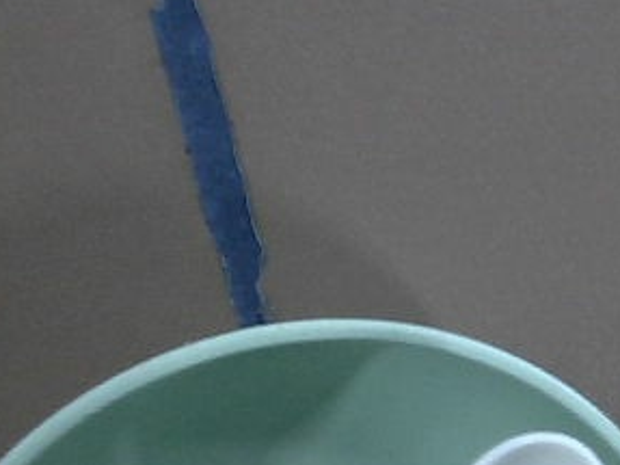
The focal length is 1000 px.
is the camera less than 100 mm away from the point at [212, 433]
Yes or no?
No.
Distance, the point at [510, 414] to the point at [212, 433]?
Looks like 58 mm.
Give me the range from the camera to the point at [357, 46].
208 mm from the camera.
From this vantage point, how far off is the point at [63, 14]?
That's 204 mm.
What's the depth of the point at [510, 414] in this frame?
Looks like 188 mm.
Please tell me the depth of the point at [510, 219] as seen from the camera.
Roughly 213 mm from the viewpoint.
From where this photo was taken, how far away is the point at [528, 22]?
Roughly 210 mm.
